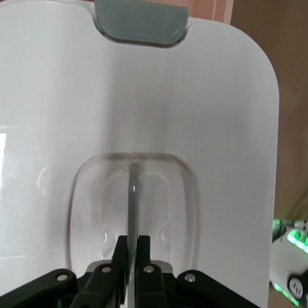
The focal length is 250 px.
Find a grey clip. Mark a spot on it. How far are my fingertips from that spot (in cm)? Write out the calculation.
Where the fingertips would meet: pixel (133, 251), depth ≈ 16.4 cm
Grey clip: pixel (139, 23), depth ≈ 17.9 cm
Ahead = object depth - fingertip depth = 17.9 - 16.4 = 1.5 cm
Right of the fingertips ≈ 0.4 cm
Down from the fingertips ≈ -15.9 cm
Straight-line distance = sqrt(ahead^2 + right^2 + down^2) = sqrt(1.5^2 + 0.4^2 + (-15.9)^2) = 16.0 cm
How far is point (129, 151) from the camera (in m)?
0.192
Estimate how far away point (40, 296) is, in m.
0.097
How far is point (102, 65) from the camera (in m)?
0.181
